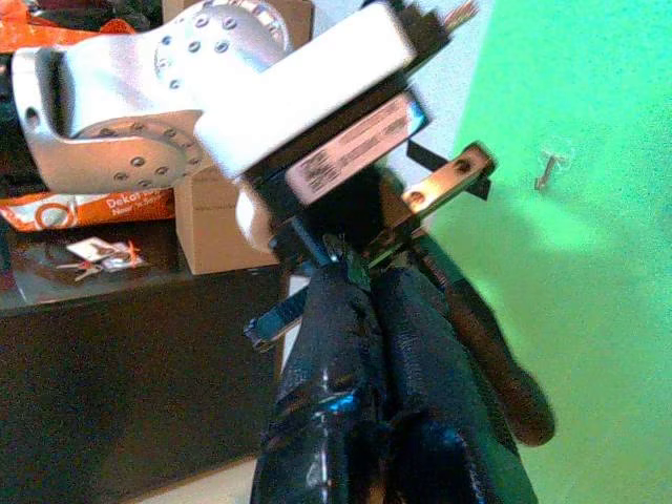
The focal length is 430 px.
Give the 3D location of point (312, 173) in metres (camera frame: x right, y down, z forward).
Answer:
(-0.005, -0.015, 0.091)

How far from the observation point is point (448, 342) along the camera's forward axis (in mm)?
71

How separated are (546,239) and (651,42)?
127 millimetres

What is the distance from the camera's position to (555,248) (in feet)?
0.951

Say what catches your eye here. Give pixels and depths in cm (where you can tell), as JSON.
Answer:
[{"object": "dark cabinet", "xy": [126, 356]}, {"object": "flat metal strip", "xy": [446, 181], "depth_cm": 14.0}]

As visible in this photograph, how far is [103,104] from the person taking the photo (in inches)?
6.62

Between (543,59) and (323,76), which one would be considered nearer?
(323,76)

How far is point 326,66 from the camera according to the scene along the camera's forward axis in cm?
8.6

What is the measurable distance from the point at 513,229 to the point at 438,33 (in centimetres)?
24.8

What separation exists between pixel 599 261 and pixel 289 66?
0.837 feet

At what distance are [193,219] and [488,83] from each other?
469 millimetres

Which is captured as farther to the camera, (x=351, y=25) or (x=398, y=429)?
(x=351, y=25)

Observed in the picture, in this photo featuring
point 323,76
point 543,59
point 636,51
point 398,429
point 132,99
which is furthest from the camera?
point 543,59

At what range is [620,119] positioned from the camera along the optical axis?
247 mm

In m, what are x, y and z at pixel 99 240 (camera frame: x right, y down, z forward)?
(-0.415, -0.008, 0.742)

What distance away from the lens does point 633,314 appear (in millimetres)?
251

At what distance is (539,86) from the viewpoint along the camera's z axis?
0.950ft

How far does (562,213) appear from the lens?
284mm
